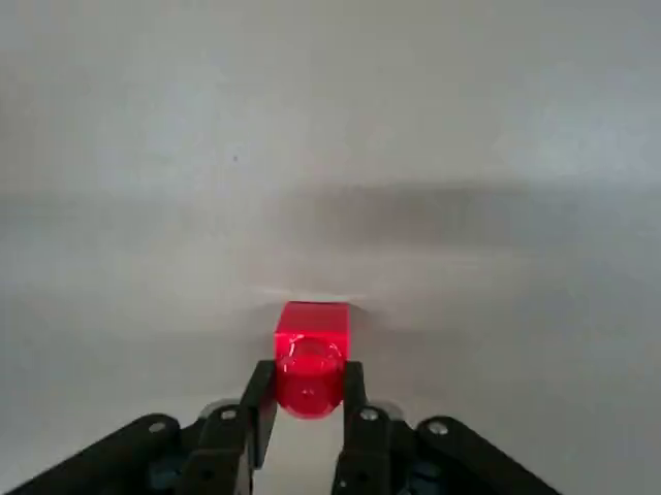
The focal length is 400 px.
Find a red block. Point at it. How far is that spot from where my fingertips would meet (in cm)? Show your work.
Where the fingertips would meet: at (311, 383), depth: about 15.6 cm
Red block: at (311, 328), depth: about 16.0 cm
Forward = object depth - fingertip depth = 16.0 - 15.6 = 0.4 cm
Right of the fingertips: about 0.0 cm
Down from the fingertips: about -2.1 cm
Straight-line distance = sqrt(forward^2 + right^2 + down^2) = sqrt(0.4^2 + 0.0^2 + (-2.1)^2) = 2.1 cm
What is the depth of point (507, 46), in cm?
17.0
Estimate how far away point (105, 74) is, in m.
0.178
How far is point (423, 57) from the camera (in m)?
0.172
